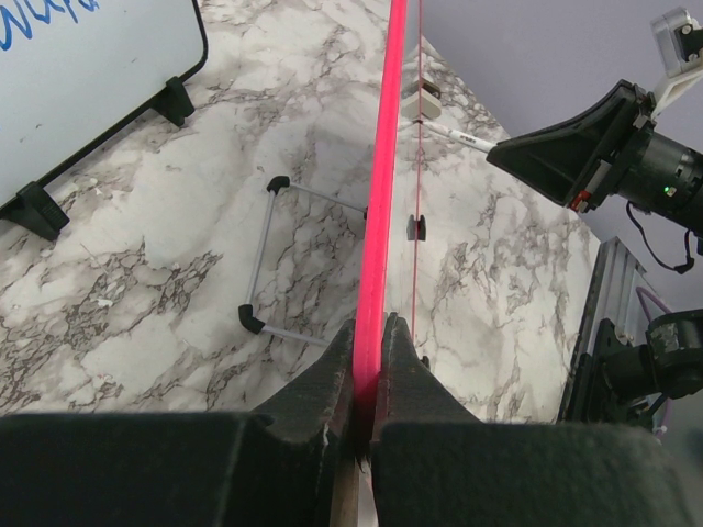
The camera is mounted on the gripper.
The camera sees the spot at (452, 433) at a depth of 1.3 inches.
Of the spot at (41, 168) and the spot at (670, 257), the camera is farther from the spot at (670, 257).
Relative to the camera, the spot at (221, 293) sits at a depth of 14.8 inches.
